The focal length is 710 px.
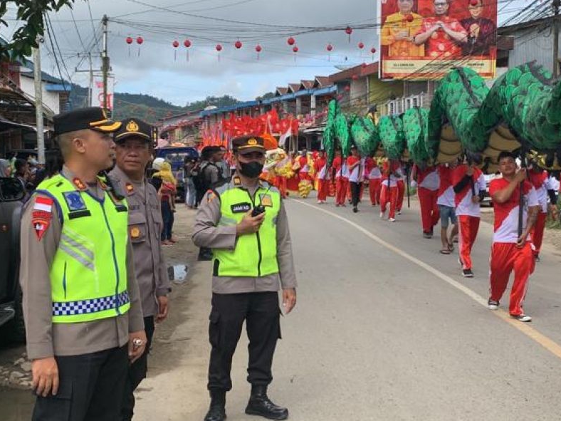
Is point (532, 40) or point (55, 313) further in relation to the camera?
point (532, 40)

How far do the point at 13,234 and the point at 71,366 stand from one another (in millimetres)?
3259

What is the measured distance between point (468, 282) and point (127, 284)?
683cm

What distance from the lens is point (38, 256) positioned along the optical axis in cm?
269

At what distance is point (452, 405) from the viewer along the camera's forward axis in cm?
461

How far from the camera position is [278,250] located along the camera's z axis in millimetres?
4508

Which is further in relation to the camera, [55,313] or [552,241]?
[552,241]

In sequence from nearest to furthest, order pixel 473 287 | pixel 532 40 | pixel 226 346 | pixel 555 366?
1. pixel 226 346
2. pixel 555 366
3. pixel 473 287
4. pixel 532 40

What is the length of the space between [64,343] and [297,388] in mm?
2595

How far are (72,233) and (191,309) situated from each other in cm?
529

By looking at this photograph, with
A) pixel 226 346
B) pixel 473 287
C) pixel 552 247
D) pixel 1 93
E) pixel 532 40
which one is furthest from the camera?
pixel 532 40

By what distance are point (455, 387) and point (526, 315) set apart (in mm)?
2545

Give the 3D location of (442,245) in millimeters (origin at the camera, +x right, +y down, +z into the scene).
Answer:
(2942, 634, 12815)

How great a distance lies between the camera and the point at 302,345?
623 cm

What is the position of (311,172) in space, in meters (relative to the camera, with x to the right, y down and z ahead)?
(1.44, -1.74, 32.98)

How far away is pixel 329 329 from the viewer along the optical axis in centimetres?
679

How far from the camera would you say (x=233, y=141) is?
431cm

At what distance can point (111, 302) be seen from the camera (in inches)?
114

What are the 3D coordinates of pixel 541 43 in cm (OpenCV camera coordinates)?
(1163, -742, 3161)

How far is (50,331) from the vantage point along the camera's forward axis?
2742 mm

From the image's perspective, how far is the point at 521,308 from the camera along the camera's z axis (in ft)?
23.9

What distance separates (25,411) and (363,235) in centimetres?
1073

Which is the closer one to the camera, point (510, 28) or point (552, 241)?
point (552, 241)
